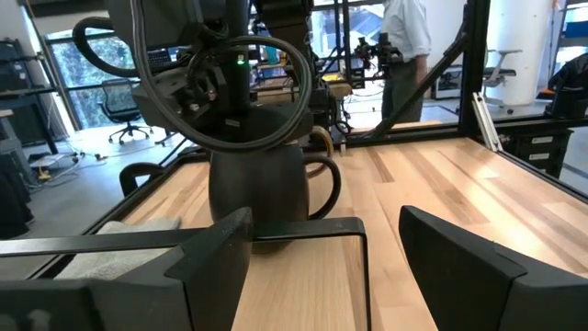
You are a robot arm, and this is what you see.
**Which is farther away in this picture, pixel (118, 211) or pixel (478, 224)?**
pixel (118, 211)

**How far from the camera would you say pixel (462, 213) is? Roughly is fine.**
approx. 438 mm

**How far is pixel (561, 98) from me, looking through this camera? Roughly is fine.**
approx. 736 mm

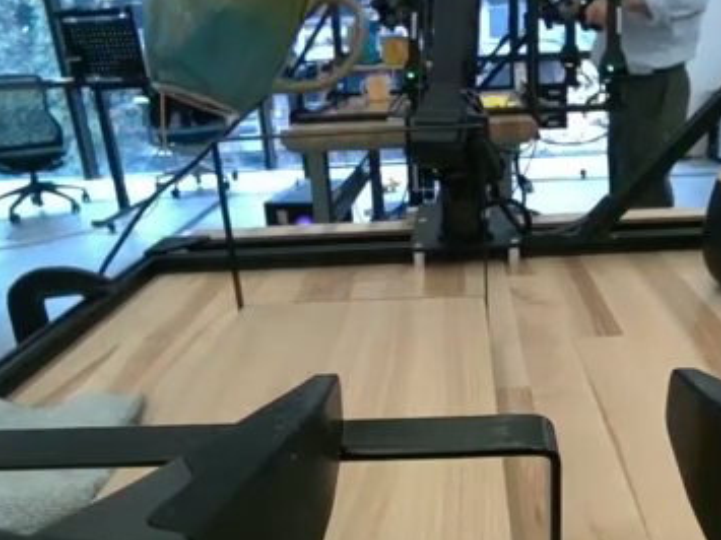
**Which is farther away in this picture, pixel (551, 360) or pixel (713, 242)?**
pixel (713, 242)

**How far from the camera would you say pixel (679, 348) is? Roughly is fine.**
approx. 511 mm

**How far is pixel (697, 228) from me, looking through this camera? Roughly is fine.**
approx. 758 mm

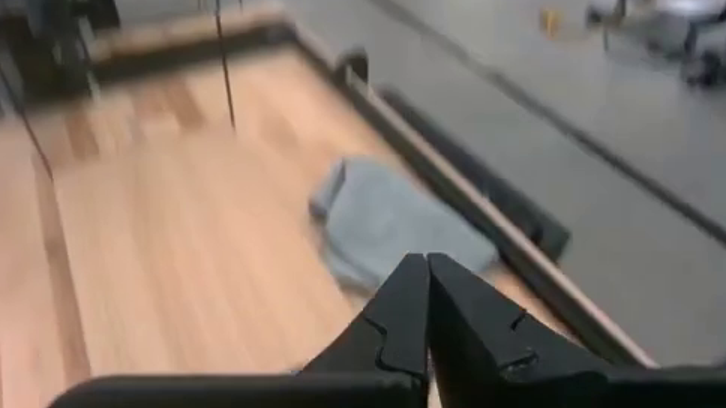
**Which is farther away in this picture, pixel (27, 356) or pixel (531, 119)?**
pixel (531, 119)

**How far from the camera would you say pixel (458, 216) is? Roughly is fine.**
approx. 531 mm

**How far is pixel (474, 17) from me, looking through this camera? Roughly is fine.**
approx. 3084 mm

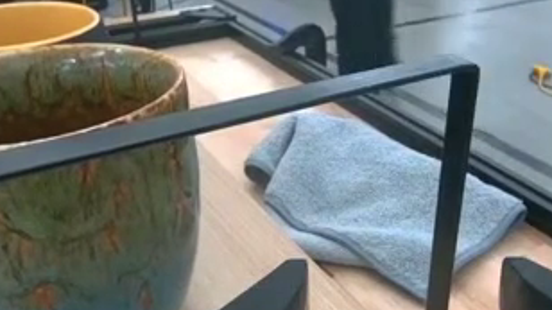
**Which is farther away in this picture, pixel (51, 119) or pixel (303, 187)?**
pixel (303, 187)

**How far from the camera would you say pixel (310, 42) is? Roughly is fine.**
approx. 714 mm

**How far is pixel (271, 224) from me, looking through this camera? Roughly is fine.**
approx. 322 mm

